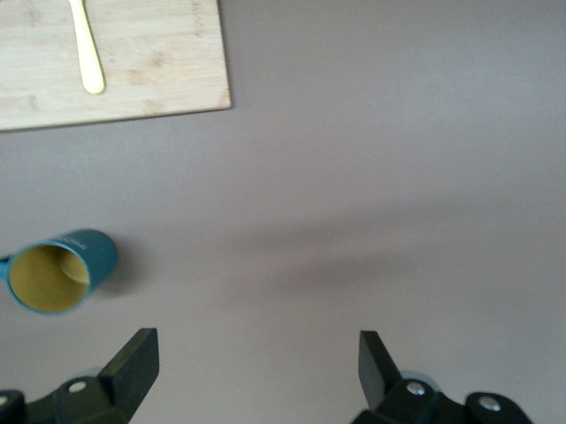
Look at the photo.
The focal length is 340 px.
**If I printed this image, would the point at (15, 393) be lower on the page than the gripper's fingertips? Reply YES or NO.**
YES.

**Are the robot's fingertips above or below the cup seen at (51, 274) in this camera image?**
The robot's fingertips appear below the cup seen at (51, 274) in the camera image.

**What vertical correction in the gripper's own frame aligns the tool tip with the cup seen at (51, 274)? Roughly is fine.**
It's 2 inches down in the gripper's frame.

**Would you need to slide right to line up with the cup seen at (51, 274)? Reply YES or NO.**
NO

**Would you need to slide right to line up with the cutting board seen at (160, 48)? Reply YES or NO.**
NO

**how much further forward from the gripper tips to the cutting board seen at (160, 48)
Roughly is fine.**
11 inches from the fingertips.

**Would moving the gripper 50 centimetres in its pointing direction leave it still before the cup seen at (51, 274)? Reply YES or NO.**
NO

